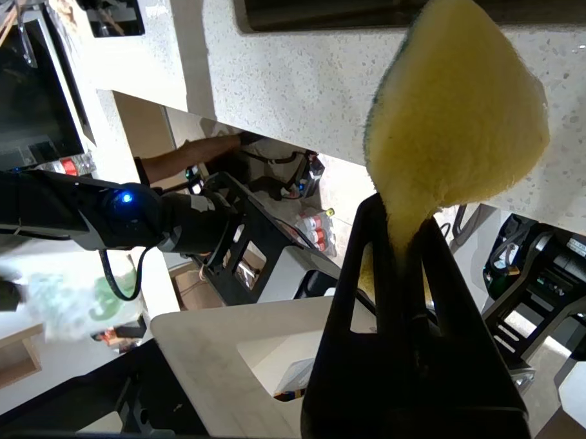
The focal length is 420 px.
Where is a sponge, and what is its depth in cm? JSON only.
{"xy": [456, 129], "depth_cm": 10.6}
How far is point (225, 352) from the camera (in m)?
0.295
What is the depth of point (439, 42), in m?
0.107
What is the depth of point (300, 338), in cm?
36.8
